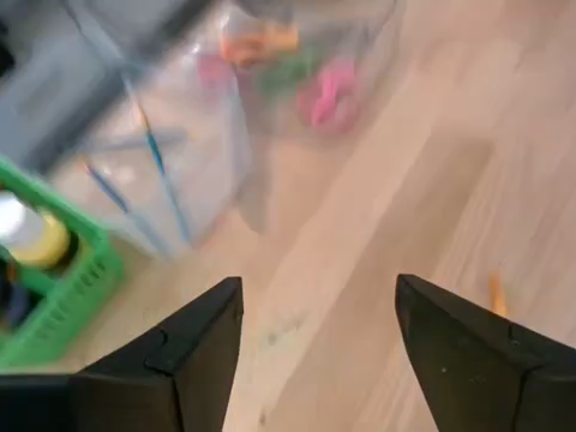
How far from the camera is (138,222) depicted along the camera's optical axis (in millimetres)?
241

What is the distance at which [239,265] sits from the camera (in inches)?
11.59

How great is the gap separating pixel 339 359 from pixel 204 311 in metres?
0.19

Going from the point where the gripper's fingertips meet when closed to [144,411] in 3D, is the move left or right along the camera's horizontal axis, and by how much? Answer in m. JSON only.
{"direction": "left", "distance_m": 0.026}

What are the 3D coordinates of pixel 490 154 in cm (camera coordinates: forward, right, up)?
(30.3, 15.7, 4.8)

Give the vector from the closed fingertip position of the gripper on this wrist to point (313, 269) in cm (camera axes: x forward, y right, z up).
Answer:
(17.4, 1.1, -1.9)

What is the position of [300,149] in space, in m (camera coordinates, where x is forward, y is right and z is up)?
(0.336, 0.011, 0.057)

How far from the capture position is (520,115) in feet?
1.03

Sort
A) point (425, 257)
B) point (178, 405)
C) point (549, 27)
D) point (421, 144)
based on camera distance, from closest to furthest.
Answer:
point (178, 405) → point (425, 257) → point (421, 144) → point (549, 27)

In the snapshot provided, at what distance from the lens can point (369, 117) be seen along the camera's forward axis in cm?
34.1

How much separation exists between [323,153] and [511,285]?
0.17 metres

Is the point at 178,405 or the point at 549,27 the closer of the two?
the point at 178,405

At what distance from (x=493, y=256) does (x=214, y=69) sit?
0.31 m

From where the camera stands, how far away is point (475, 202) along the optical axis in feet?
0.94

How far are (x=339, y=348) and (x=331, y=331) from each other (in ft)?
0.04

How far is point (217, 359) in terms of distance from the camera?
81 millimetres

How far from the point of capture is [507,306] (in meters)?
0.25

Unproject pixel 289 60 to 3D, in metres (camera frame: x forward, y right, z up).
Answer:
(0.375, 0.002, 0.150)

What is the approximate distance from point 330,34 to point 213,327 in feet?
1.26

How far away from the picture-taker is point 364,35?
38.8 cm

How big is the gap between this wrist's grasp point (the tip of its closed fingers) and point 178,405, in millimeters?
56

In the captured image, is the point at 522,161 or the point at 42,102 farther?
the point at 42,102

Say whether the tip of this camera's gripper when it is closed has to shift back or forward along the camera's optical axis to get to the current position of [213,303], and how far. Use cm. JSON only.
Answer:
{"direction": "back", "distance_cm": 2.3}

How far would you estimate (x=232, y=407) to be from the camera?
0.811 feet

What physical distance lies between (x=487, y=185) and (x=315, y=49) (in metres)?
0.21

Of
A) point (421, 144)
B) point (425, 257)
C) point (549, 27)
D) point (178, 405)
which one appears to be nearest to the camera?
point (178, 405)
